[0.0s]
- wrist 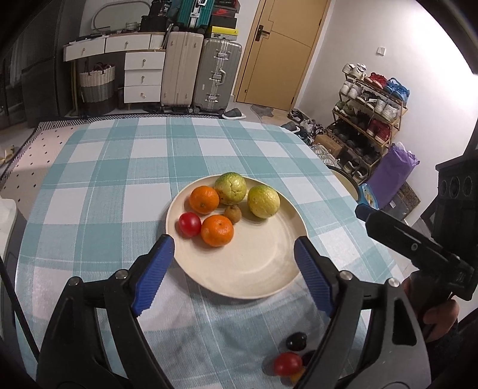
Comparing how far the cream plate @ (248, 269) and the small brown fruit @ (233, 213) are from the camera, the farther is the small brown fruit.
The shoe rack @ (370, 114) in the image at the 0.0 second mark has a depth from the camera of 132.7 centimetres.
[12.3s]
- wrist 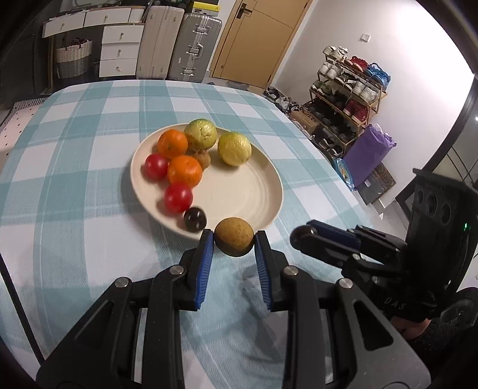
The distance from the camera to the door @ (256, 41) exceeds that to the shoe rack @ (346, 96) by 37.1 centimetres.
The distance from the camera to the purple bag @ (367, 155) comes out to 127.4 centimetres.
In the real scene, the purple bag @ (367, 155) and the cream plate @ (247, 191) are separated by 154.3 centimetres, point to point.
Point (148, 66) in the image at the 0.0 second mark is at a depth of 118.3 centimetres.
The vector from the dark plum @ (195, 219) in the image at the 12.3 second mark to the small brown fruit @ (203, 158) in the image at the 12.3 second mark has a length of 10.0 centimetres.
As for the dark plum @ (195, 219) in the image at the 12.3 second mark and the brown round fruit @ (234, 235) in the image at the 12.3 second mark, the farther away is the dark plum.
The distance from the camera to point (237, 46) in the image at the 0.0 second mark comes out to 124.8 centimetres.
